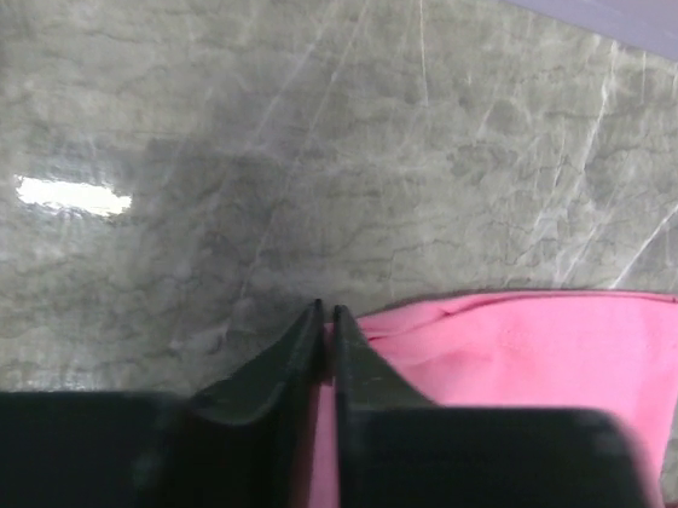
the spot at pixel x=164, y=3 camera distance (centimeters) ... 12.7
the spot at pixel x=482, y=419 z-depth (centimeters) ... 3.3
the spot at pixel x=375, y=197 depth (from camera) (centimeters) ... 15.5
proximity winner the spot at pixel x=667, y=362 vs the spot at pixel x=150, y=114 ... spot at pixel x=150, y=114
